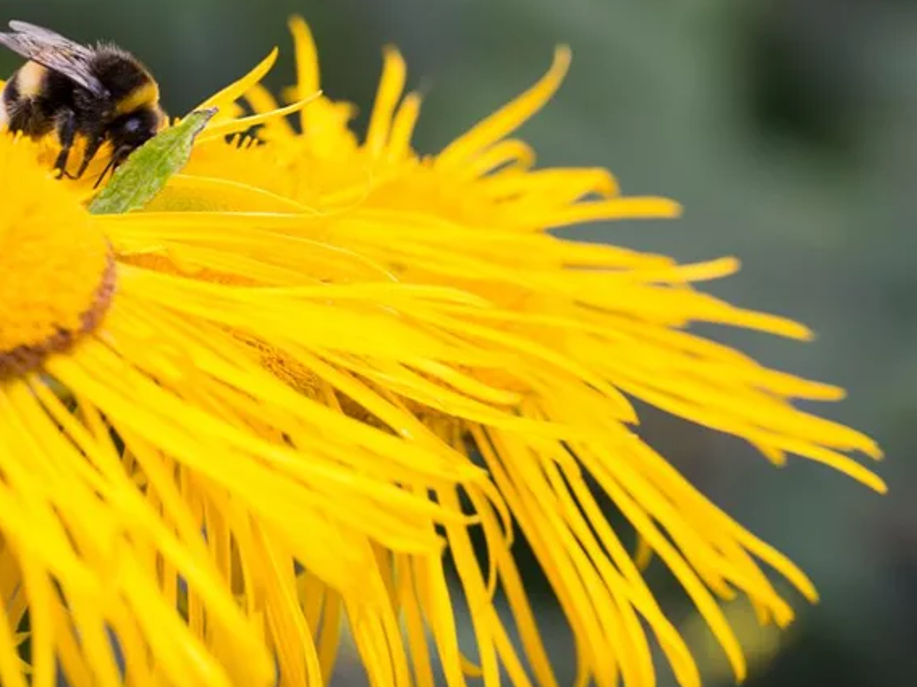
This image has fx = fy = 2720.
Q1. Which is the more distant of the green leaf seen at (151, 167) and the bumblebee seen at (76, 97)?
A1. I'd go with the bumblebee.

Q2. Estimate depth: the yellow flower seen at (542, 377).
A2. Around 22.9 centimeters.

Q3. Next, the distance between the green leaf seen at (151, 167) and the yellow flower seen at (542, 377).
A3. About 3.8 centimeters, straight-line.

